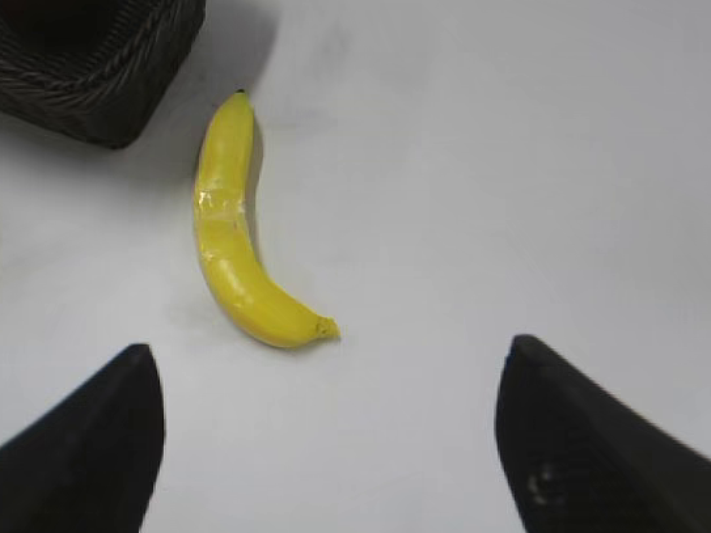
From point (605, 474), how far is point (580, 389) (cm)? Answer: 1.8
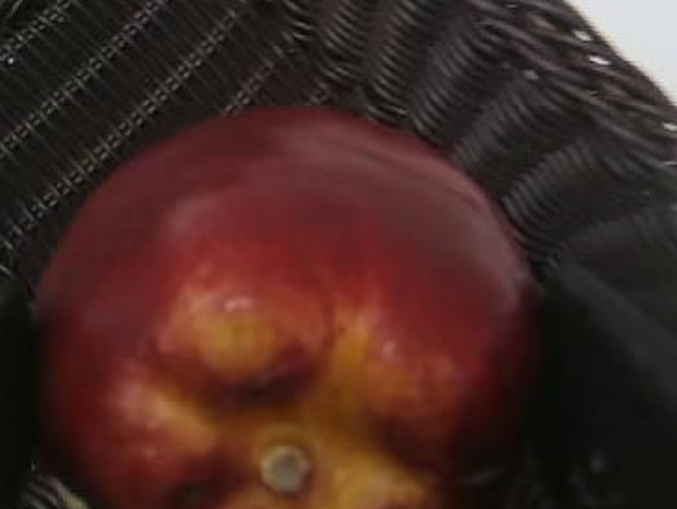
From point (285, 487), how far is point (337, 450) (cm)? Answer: 0.7
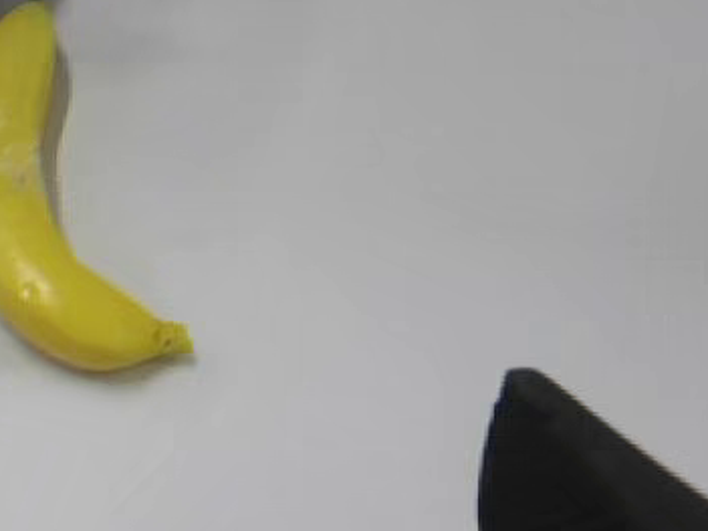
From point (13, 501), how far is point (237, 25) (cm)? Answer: 25.7
